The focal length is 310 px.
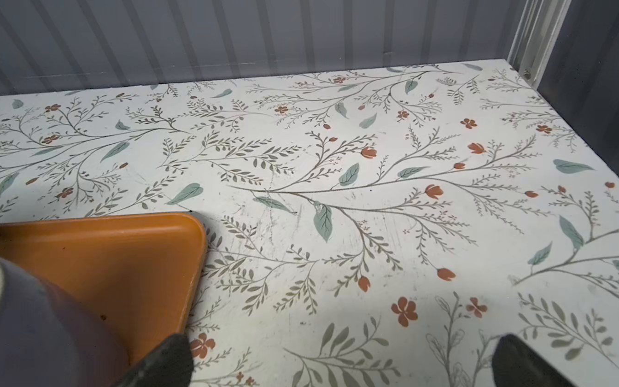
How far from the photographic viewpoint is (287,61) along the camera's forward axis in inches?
17.87

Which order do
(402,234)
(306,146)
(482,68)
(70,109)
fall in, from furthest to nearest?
(70,109) → (482,68) → (306,146) → (402,234)

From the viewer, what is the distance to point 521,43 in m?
0.40

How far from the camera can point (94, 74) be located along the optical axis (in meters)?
0.49

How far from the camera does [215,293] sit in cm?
22.6

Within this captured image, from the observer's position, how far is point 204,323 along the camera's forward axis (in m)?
0.21

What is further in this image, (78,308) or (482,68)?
(482,68)

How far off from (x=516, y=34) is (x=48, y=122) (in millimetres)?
622

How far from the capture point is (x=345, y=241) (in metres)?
0.24

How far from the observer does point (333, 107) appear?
362mm

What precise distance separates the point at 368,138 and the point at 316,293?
0.17 meters

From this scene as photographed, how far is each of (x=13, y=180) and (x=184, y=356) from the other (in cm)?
35.3

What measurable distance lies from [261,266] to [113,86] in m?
0.42

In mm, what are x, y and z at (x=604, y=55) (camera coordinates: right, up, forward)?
(319, 140, 294)

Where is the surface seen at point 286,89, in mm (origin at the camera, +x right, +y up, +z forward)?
(-28, 128, 402)

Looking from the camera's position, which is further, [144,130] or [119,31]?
[119,31]

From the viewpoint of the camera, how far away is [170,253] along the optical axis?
0.818ft

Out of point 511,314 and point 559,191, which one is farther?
point 559,191

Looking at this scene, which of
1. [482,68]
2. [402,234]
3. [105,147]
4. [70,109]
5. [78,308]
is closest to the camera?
[78,308]

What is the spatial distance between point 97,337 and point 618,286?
0.31m

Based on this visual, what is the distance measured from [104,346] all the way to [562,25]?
53.9 centimetres

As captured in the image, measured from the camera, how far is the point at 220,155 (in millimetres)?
327

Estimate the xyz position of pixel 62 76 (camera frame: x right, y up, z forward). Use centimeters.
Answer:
(-36.2, 16.5, 49.2)
